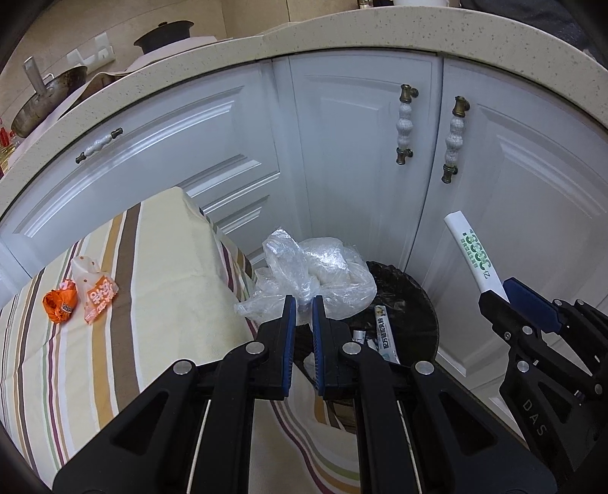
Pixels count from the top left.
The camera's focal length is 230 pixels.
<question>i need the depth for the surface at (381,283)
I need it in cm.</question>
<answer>The surface at (381,283) sits about 46.3 cm away.</answer>
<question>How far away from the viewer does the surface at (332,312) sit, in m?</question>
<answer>That's 0.124 m.</answer>
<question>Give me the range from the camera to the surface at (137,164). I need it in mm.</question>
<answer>Approximately 383 mm.</answer>
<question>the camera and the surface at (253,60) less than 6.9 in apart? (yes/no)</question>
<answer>No.</answer>
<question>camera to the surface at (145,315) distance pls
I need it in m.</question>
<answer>0.162 m.</answer>
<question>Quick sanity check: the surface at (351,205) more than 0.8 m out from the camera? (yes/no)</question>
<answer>No.</answer>
